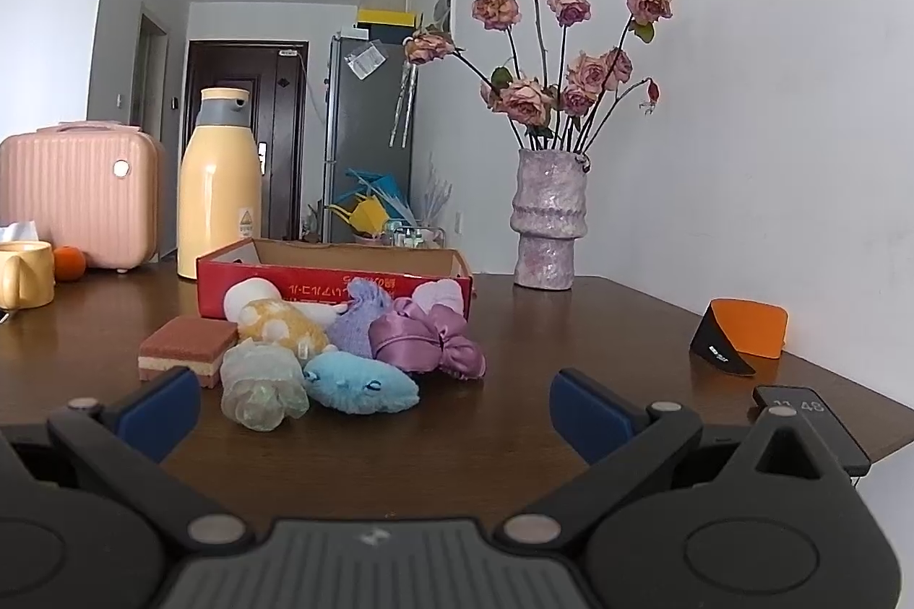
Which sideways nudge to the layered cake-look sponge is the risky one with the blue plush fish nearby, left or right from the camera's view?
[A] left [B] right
[B]

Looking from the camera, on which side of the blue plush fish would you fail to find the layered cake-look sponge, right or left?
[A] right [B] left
[A]

